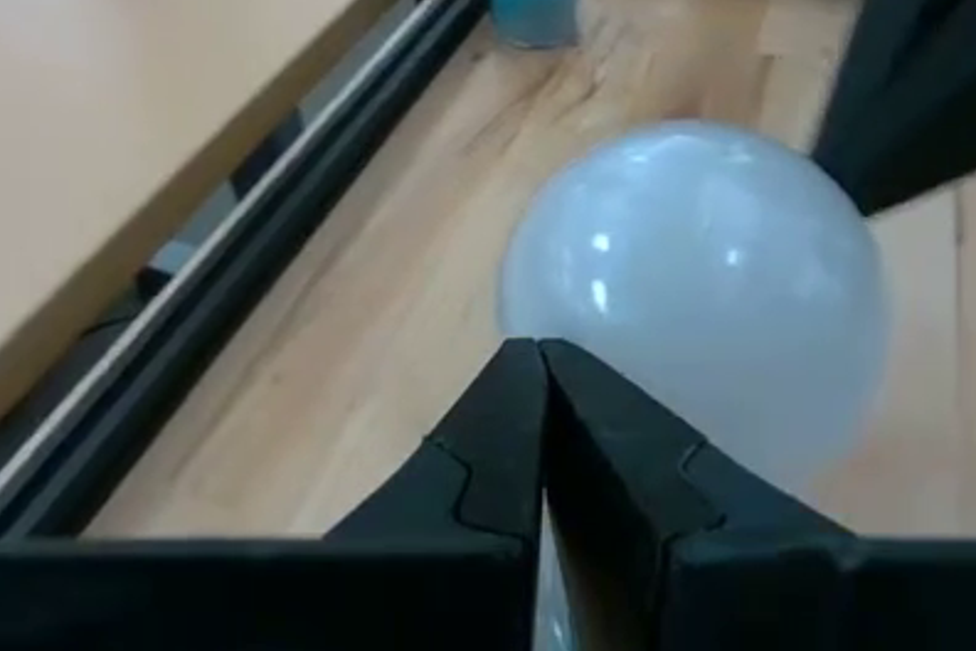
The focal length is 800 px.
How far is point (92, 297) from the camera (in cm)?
32.0
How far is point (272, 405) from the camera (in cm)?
27.3
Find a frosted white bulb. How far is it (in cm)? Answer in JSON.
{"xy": [691, 262], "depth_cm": 11.4}
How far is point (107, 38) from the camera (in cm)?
45.6
